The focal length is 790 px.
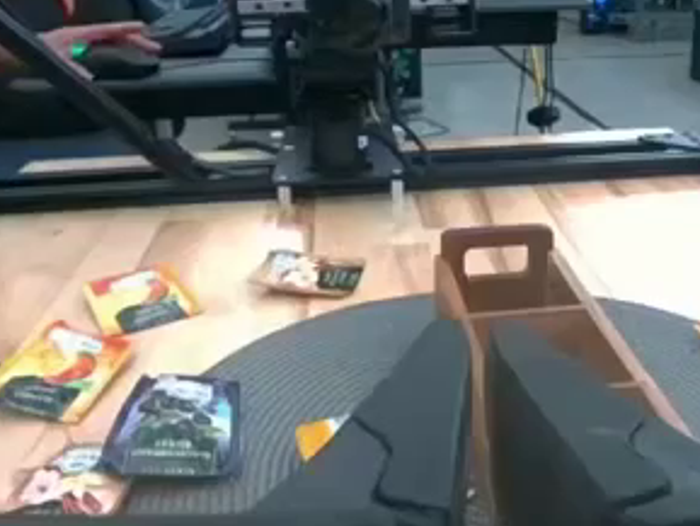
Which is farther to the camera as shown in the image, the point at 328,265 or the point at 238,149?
the point at 238,149

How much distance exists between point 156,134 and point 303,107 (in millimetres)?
140

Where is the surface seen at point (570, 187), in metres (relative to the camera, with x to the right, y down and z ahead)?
(0.215, -0.073, 0.747)

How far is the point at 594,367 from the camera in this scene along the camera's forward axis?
0.396 meters

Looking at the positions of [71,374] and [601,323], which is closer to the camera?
[601,323]

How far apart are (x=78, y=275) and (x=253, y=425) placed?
0.861ft

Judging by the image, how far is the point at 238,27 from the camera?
56.6 cm

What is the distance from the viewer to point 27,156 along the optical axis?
93.4 cm

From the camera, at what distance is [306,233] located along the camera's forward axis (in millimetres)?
672

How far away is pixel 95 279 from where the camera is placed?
2.008 ft

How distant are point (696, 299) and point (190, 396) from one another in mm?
337

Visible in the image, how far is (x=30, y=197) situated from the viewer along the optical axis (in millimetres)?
767

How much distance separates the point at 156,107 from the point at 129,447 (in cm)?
73.4

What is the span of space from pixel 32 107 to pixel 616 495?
932 mm

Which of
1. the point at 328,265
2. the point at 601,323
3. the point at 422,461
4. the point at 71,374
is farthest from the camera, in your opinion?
the point at 328,265

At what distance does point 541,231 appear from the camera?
477 mm

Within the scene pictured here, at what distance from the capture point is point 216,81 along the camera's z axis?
103.1 cm

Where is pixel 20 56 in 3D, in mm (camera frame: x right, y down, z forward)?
(-289, -182, 703)

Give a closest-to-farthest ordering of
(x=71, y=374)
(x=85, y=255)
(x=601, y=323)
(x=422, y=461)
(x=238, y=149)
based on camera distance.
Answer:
(x=422, y=461)
(x=601, y=323)
(x=71, y=374)
(x=85, y=255)
(x=238, y=149)

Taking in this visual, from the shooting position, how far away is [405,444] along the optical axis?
6.9 cm

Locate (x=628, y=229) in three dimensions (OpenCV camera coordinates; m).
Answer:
(0.234, -0.028, 0.641)

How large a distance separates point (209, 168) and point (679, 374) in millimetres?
497

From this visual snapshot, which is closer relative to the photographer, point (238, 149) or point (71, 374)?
point (71, 374)
